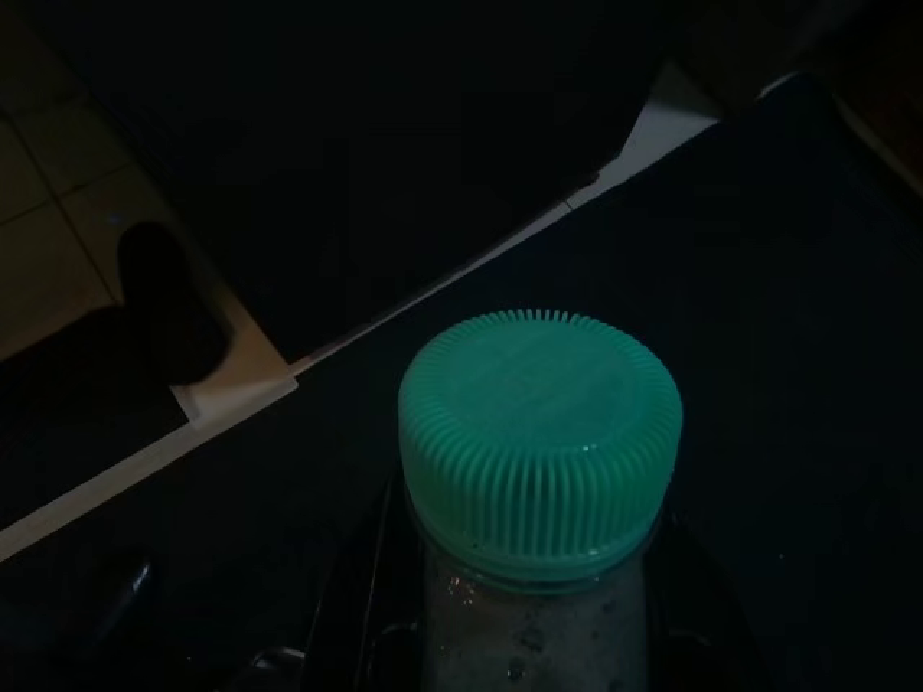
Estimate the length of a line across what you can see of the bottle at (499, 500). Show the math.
Physical size ~ 3.1 cm
Edges: (410, 500), (662, 500)
Size in pixels = 662 - 410 = 252 px
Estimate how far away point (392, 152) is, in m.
0.356
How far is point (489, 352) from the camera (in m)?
0.067
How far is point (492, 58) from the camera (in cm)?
34.6
